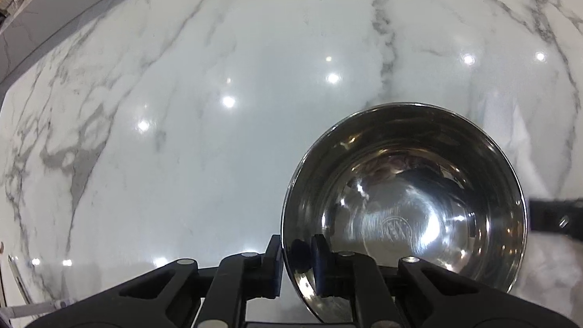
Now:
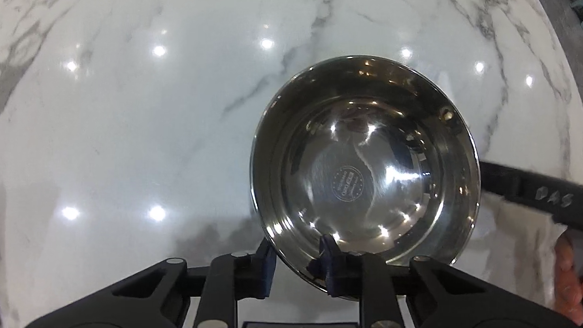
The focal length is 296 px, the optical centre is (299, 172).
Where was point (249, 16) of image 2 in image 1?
[316, 75]
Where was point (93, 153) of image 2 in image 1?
[186, 233]
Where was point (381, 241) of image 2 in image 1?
hidden
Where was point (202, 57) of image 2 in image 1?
[279, 126]
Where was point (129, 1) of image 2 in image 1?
[190, 75]
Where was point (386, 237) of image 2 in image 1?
hidden
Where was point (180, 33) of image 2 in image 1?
[252, 104]
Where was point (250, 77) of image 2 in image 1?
hidden
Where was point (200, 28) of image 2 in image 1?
[270, 95]
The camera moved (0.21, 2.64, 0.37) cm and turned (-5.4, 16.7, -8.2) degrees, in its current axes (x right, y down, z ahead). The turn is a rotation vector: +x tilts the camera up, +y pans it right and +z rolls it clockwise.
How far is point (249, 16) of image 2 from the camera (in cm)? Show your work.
In image 1: (316, 75)
Lens distortion: too large to triangulate
Depth ≈ 22.7 cm
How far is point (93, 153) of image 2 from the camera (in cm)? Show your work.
In image 1: (186, 233)
Lens distortion: too large to triangulate
Depth ≈ 19.0 cm
